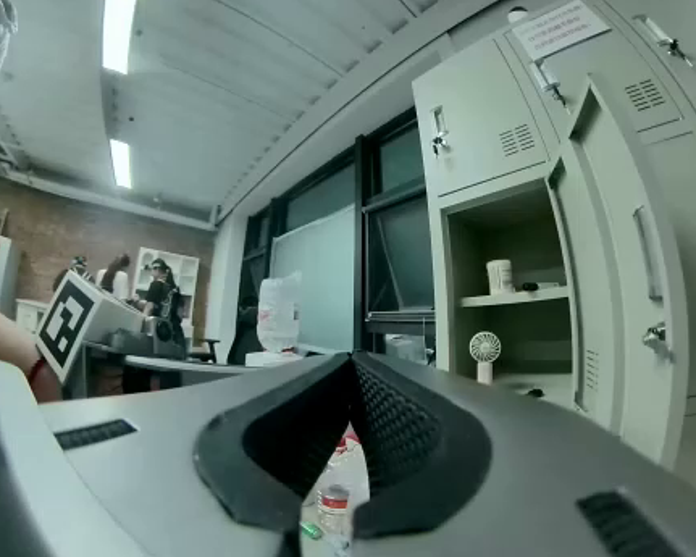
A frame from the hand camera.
| 3D dist point (359,315) to point (441,330) (meters) | 1.21 |
| further back: point (276,49) or point (259,176) | point (259,176) |
| distance from camera to point (359,315) (meters) | 1.71 |
| estimated depth of point (173,54) (meters) | 1.17 |
| depth reading for point (268,31) (meters) | 1.14 |
| point (320,67) camera distance (meters) | 1.51 |
| point (441,330) distance from viewpoint (meters) | 0.52 |
| spatial distance point (173,54) to point (320,67) (meters) | 1.23 |
